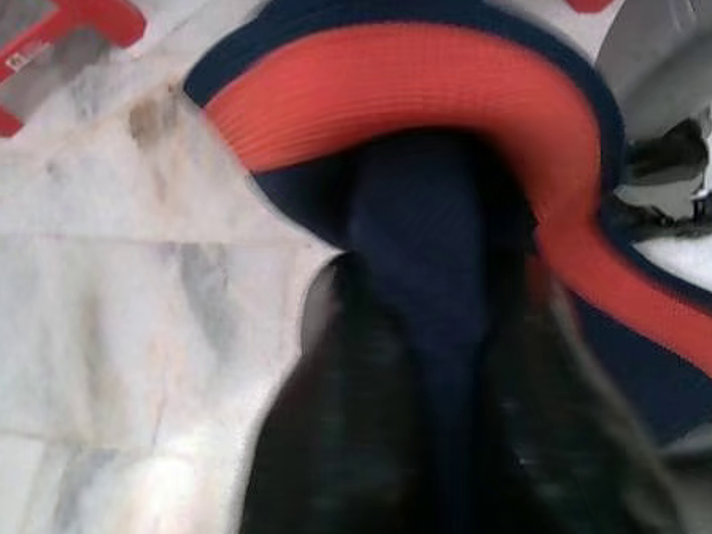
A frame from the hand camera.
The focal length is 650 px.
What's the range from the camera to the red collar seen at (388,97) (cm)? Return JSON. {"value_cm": 7.1}
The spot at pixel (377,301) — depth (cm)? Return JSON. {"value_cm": 6.8}
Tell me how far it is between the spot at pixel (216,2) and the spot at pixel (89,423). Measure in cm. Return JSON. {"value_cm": 69.0}
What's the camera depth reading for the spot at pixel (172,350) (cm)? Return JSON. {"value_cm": 95.4}
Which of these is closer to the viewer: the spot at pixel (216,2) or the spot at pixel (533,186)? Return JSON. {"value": "spot at pixel (533,186)"}
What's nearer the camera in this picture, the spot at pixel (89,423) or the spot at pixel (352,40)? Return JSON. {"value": "spot at pixel (352,40)"}
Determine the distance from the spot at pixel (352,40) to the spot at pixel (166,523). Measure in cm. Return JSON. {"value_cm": 96.5}
